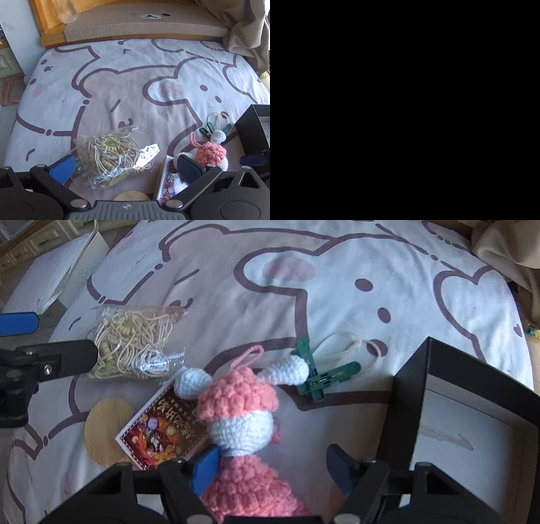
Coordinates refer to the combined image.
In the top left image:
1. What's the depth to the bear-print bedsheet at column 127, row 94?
0.337 meters
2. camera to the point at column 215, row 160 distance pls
0.194 meters
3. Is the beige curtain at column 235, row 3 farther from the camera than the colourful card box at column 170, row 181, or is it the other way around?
the beige curtain
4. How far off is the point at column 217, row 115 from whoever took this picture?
0.309 meters
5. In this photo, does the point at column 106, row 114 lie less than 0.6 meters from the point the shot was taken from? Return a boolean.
true
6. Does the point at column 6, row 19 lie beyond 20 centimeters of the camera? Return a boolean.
true
